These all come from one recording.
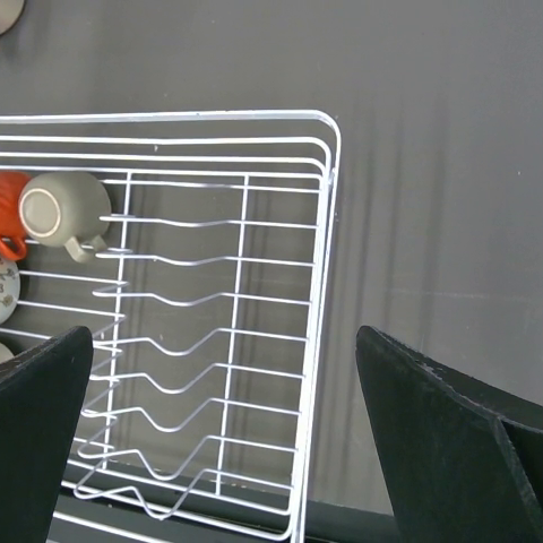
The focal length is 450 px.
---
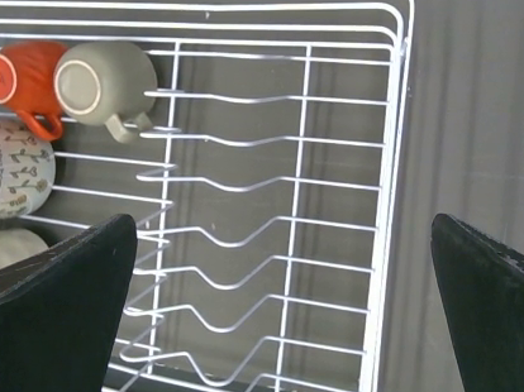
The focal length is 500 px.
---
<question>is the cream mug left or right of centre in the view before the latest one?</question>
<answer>Left</answer>
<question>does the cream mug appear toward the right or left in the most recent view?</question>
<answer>Left</answer>
